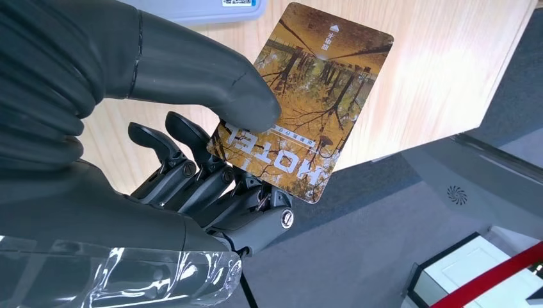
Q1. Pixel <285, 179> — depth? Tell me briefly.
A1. 12.3cm or so.

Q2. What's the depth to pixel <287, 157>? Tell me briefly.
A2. Its depth is about 12.4cm.

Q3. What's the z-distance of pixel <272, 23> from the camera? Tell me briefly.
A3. It's 22.9cm away.

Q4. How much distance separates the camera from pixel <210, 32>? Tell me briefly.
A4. It's 21.1cm away.

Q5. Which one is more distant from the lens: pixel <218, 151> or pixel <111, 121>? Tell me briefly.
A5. My answer is pixel <111, 121>.

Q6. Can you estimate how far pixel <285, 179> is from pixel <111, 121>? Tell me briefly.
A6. Best guess: 17.3cm.

